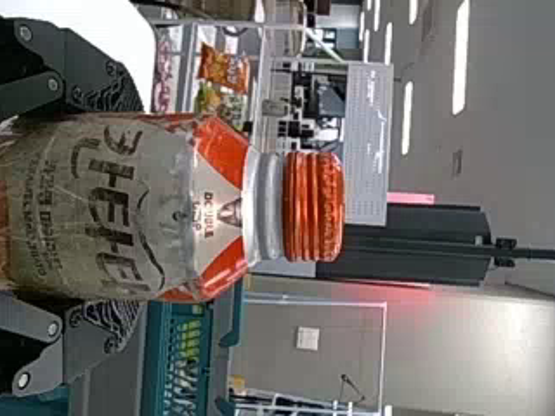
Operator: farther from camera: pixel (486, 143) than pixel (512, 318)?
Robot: yep
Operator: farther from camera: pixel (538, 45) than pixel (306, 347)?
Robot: yep
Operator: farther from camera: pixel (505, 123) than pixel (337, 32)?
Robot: nope
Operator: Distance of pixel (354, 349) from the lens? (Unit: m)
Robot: Pixel (354, 349) sits about 2.23 metres away.
